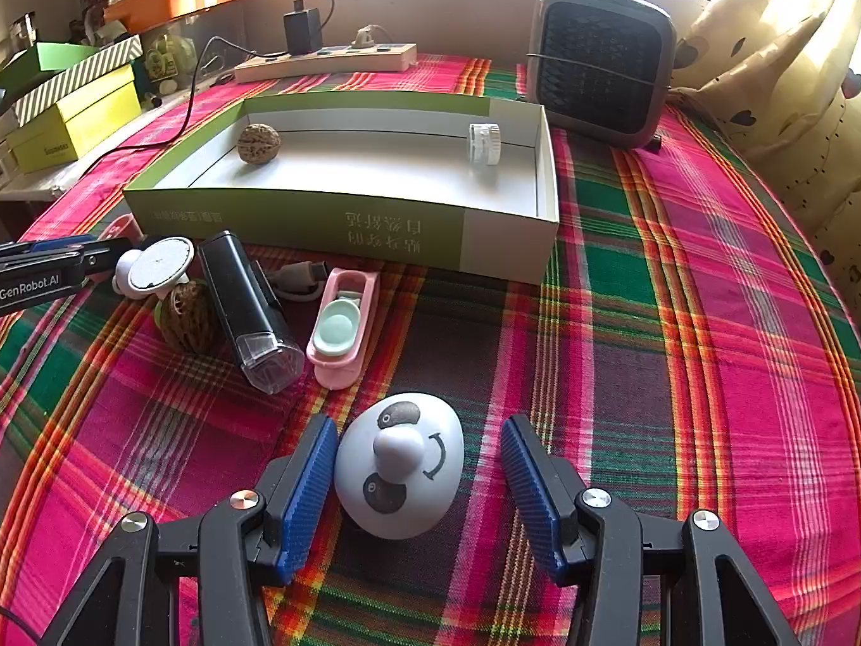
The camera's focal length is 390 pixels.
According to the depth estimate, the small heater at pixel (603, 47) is 0.212 m from the camera.
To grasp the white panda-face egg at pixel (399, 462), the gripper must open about 0.035 m.
